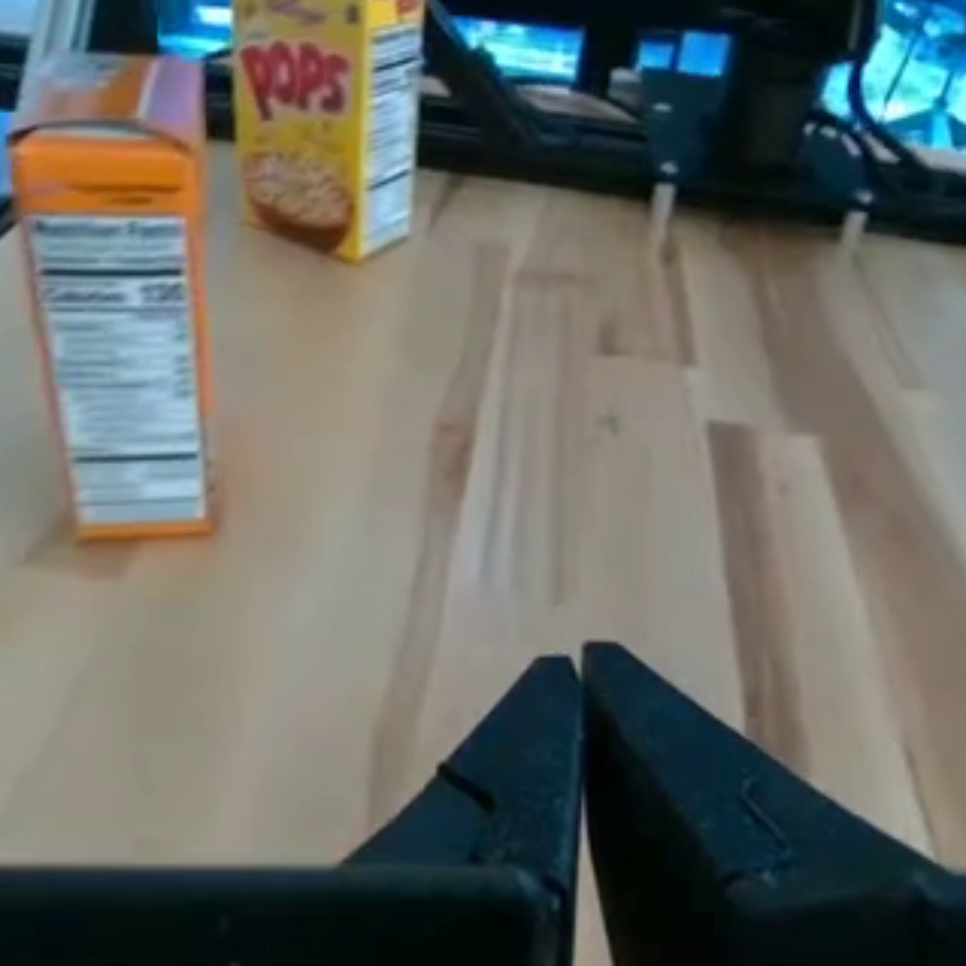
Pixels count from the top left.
From where the picture was taken, the orange box at pixel x=104, y=137 is about 227 millimetres away.
The object referred to as the orange box at pixel x=104, y=137 is roughly 132 millimetres long.
A gripper closing on the orange box at pixel x=104, y=137 needs an opening of about 41 millimetres.
